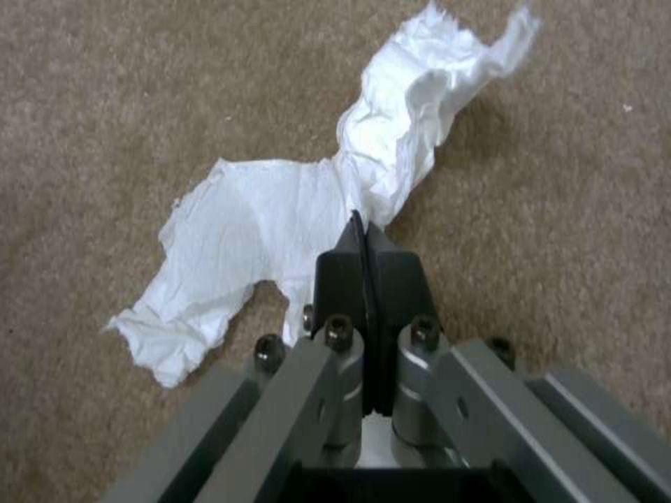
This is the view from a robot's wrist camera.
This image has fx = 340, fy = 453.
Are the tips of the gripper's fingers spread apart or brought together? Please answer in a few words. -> They are brought together.
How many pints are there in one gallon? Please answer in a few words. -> Eight pints
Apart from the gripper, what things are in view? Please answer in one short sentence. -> A white tissue lies on a brownish-beige carpet.
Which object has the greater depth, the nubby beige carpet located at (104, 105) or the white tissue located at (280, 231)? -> the nubby beige carpet
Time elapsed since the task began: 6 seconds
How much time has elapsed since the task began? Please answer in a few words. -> 6 seconds
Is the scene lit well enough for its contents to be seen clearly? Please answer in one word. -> Yes
